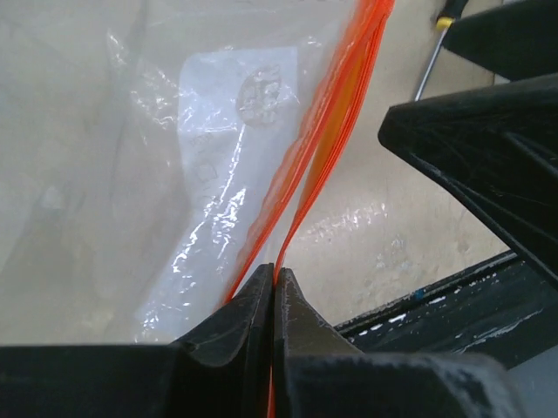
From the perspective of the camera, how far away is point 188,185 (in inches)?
11.40

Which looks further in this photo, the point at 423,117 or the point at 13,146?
the point at 13,146

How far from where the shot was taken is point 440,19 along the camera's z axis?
1.020ft

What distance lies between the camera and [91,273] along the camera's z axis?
0.28 metres

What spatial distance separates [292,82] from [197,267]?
165 mm

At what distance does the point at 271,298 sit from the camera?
0.363 ft

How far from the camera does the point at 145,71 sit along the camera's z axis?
271 millimetres

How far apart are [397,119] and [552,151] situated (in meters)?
0.04

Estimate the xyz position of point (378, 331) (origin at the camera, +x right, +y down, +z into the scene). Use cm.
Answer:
(9.4, 11.5, 34.8)

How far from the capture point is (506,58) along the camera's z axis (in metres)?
0.17

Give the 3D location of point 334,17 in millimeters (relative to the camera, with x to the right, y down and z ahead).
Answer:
(45, -154, 300)

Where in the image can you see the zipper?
[331,122]

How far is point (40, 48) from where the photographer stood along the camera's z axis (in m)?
0.25

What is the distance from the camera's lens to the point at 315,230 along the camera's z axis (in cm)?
32.1

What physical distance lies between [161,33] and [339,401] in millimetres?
292

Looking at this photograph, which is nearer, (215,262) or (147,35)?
(147,35)

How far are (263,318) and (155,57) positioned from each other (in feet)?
0.78

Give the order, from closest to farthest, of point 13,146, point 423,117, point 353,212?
1. point 423,117
2. point 13,146
3. point 353,212
